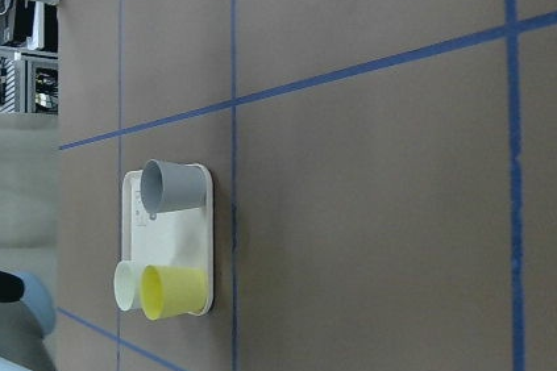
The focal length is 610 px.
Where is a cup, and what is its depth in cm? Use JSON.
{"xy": [175, 291], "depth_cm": 82.3}
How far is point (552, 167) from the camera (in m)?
0.451
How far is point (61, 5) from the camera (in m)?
1.523
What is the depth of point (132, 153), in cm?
112.6
